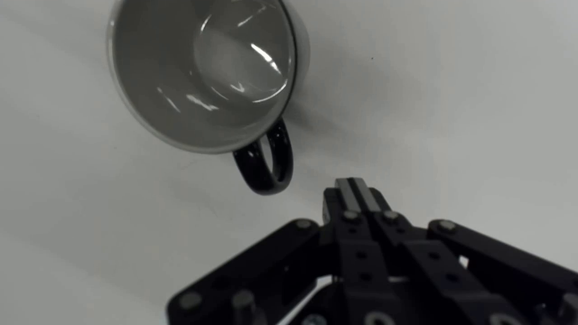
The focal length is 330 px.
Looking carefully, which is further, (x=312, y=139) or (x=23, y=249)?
(x=23, y=249)

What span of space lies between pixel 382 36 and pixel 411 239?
0.488ft

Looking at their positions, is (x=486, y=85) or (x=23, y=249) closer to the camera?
(x=486, y=85)

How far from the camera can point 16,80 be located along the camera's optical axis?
26.1cm

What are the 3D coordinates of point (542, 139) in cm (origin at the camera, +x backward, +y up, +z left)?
(-22.4, 1.6, -17.1)

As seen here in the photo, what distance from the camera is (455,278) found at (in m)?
0.09

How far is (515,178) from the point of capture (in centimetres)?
23.5

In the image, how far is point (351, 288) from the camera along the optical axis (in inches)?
3.30

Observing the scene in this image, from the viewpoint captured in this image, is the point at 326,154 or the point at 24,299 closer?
the point at 326,154

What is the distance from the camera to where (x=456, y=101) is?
0.22 m

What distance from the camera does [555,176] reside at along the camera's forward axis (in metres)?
0.23

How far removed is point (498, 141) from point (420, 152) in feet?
0.17

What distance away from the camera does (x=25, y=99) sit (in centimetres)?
26.5

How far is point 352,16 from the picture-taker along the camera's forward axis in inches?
8.35

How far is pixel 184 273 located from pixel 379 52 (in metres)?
0.25

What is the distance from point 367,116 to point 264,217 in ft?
0.38

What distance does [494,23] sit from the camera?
0.20 m

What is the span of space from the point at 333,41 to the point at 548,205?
0.19 meters

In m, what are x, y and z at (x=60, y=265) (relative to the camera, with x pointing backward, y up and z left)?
(-0.322, -0.099, 0.222)

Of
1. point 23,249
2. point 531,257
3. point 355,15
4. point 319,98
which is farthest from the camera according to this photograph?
point 23,249

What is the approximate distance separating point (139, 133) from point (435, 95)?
22.1 cm

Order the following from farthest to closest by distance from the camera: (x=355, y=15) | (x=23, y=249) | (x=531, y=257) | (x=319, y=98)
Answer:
(x=23, y=249)
(x=319, y=98)
(x=355, y=15)
(x=531, y=257)

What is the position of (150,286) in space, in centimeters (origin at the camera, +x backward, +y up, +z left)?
(-31.5, -11.7, 13.2)
